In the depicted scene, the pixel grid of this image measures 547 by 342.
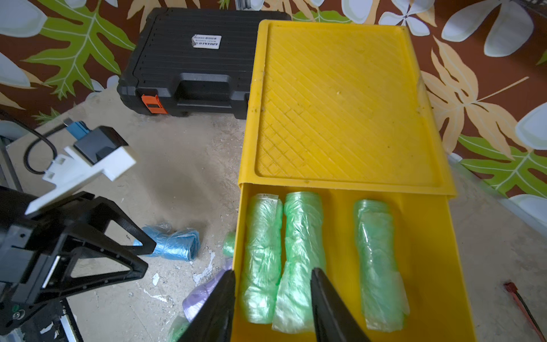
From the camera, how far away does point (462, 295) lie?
0.149 meters

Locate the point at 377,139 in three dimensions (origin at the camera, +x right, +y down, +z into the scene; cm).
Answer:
(10.0, -2.7, 18.3)

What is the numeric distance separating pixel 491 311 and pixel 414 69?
0.403 m

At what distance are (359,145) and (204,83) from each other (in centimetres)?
36.2

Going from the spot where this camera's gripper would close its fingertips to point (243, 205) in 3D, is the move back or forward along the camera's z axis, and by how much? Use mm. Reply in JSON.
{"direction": "forward", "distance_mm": 80}

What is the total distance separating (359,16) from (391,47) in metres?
0.268

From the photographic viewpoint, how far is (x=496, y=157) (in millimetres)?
381

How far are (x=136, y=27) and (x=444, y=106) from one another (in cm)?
75.2

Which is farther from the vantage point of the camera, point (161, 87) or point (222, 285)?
point (161, 87)

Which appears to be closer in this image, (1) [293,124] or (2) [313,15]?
(1) [293,124]

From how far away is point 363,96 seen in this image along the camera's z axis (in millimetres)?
201

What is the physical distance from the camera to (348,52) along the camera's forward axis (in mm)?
222

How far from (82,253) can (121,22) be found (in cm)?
54.5

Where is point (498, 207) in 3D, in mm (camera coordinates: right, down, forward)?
(456, 69, 386)

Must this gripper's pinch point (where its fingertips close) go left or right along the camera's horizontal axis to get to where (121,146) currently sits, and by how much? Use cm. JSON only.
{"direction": "left", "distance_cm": 15.4}

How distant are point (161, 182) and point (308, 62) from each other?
1.169 feet

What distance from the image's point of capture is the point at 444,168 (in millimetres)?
168

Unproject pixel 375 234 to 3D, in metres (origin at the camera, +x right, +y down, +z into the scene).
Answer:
(0.099, 0.058, 0.185)

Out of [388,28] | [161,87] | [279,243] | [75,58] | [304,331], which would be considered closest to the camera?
[304,331]

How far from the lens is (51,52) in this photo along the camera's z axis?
0.423m

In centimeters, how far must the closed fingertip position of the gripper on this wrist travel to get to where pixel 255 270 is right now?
8.9

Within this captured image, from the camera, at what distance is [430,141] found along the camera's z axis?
0.179m

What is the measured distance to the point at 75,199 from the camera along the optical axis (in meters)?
0.207

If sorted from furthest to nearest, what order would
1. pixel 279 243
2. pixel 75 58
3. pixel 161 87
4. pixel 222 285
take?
pixel 75 58, pixel 161 87, pixel 279 243, pixel 222 285

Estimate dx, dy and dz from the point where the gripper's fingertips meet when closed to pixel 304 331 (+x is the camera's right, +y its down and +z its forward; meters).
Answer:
(0.026, 0.072, 0.062)

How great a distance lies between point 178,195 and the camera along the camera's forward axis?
0.389 metres

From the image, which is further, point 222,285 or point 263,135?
point 263,135
